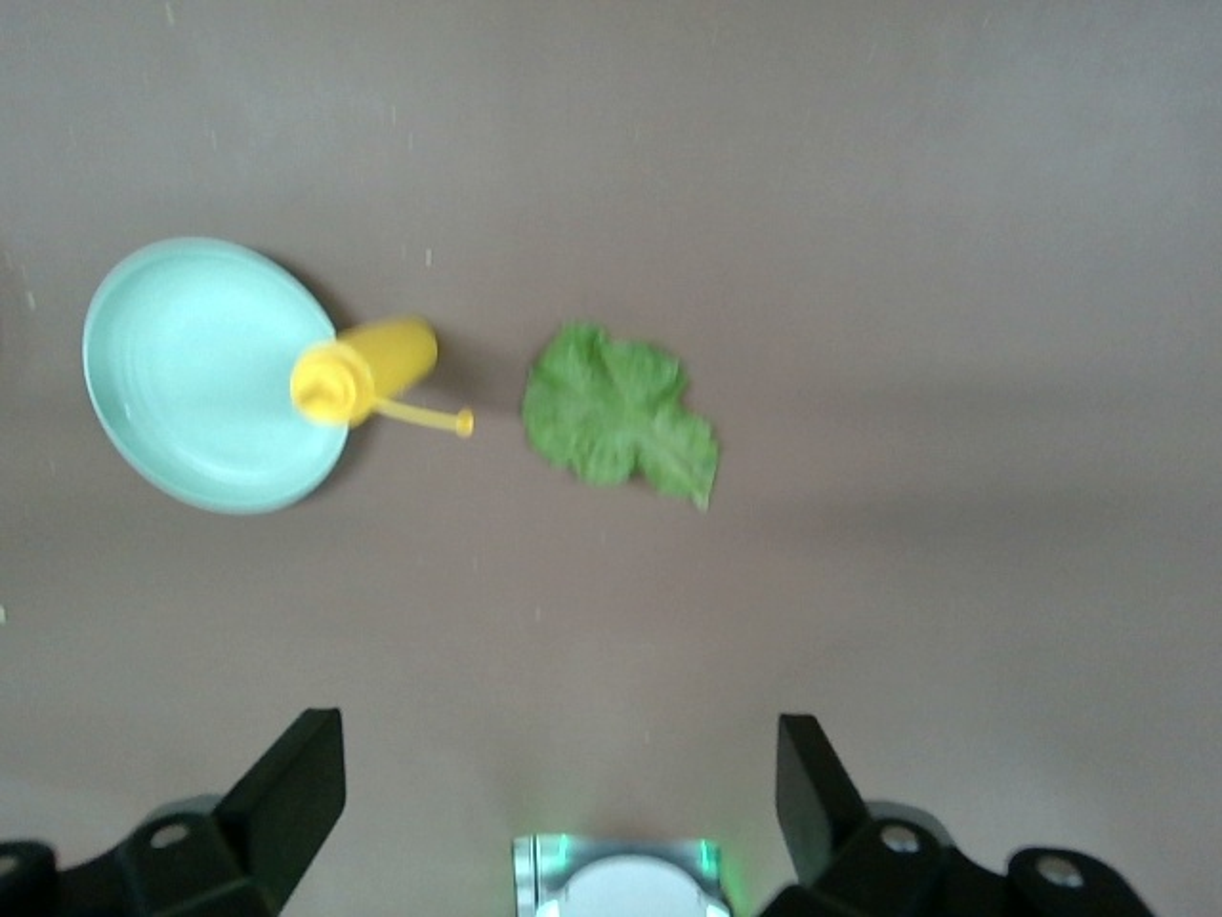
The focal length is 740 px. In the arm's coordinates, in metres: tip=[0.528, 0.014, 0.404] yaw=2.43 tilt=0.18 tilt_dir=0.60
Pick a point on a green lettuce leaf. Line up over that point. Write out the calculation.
Green lettuce leaf: pixel (615, 405)
Spot straight below the gripper: (619, 390)
Error right in the picture ~ -0.003 m
Error up in the picture ~ -0.012 m
Picture right, in the arm's axes = (cos(yaw), sin(yaw)) = (cos(2.43), sin(2.43)) = (-0.757, 0.653)
Picture up, in the arm's axes = (-sin(yaw), cos(yaw)) = (-0.653, -0.757)
Move = error right * picture right + error up * picture up = -0.003 * (-0.757, 0.653) + (-0.012) * (-0.653, -0.757) = (0.010, 0.007) m
New position = tip + move = (0.528, 0.014) + (0.010, 0.007) = (0.538, 0.021) m
Distance to move = sqrt(0.010**2 + 0.007**2) = 0.012 m
Lined up before moving (within 0.02 m)? 0.012 < 0.02, so yes
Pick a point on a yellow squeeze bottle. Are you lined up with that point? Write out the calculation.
Yellow squeeze bottle: pixel (365, 369)
Spot straight below the gripper: (619, 390)
Error right in the picture ~ -0.139 m
Error up in the picture ~ 0.037 m
Picture right, in the arm's axes = (cos(yaw), sin(yaw)) = (cos(2.43), sin(2.43)) = (-0.757, 0.653)
Picture up, in the arm's axes = (-sin(yaw), cos(yaw)) = (-0.653, -0.757)
Move = error right * picture right + error up * picture up = -0.139 * (-0.757, 0.653) + 0.037 * (-0.653, -0.757) = (0.081, -0.119) m
New position = tip + move = (0.528, 0.014) + (0.081, -0.119) = (0.609, -0.105) m
Distance to move = sqrt(0.081**2 + (-0.119)**2) = 0.144 m
Lined up (within 0.02 m)? 0.144 >= 0.02, so no
